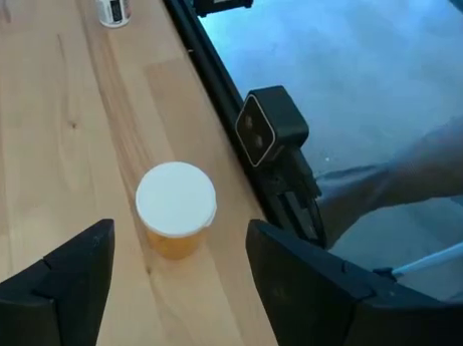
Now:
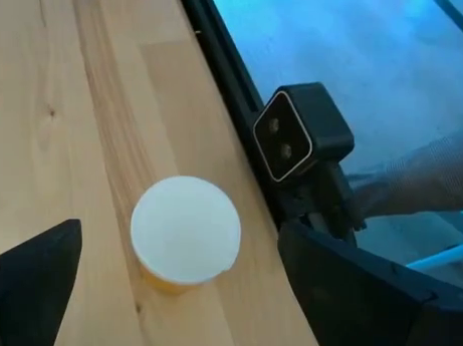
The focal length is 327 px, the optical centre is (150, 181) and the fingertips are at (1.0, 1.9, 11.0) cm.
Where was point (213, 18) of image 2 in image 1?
[202, 39]
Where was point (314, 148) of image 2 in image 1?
[277, 137]
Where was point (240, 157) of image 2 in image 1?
[228, 150]
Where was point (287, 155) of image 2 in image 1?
[260, 145]
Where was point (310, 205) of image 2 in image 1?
[284, 184]
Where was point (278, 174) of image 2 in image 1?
[255, 160]
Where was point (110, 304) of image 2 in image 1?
[127, 269]
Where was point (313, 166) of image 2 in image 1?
[281, 152]
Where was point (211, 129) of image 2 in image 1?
[203, 129]
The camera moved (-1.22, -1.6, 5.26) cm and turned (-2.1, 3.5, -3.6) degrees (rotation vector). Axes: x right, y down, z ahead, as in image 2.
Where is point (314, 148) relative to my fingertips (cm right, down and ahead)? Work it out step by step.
Match in image 1: (277, 137)
Lens distortion: small
Corrected for the turn = (277, 137) rotated by (2.1, -3.5, 3.6) degrees = (258, 133)
Disparity in x = 258 - 314 = -56 px
Pixels from centre = 258 - 150 = 108 px
Depth = (focal length × move right - pixels from centre × move ahead) / disparity = (327 × (-1.22) - 108 × 5.26) / (-56) = (-398.94 - 568.08) / (-56) = -967.02 / (-56) = 17.3 cm
Right of the camera = (x - centre x) × depth / focal length = (314 - 150) × 17.3 / 327 = 8.7 cm
Down from the camera = (y - centre y) × depth / focal length = (148 - 181) × 17.3 / 327 = -1.7 cm
Offset = (right, down, depth) - fingertips = (8.7, -1.7, 17.3) - (1.0, 1.9, 11.0) = (7.7, -3.6, 6.3) cm
Between the fingers? no
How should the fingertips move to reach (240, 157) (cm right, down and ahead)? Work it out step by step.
Match in image 1: (228, 150)
Lens distortion: small
Corrected for the turn = (228, 150) rotated by (2.1, -3.5, 3.6) degrees = (210, 143)
Disparity in x = 210 - 240 = -30 px
Pixels from centre = 210 - 150 = 60 px
Depth = (focal length × move right - pixels from centre × move ahead) / disparity = (327 × (-1.22) - 60 × 5.26) / (-30) = (-398.94 - 315.6) / (-30) = -714.54 / (-30) = 23.8 cm
Right of the camera = (x - centre x) × depth / focal length = (240 - 150) × 23.8 / 327 = 6.6 cm
Down from the camera = (y - centre y) × depth / focal length = (157 - 181) × 23.8 / 327 = -1.7 cm
Offset = (right, down, depth) - fingertips = (6.6, -1.7, 23.8) - (1.0, 1.9, 11.0) = (5.6, -3.6, 12.8) cm
Between the fingers? no
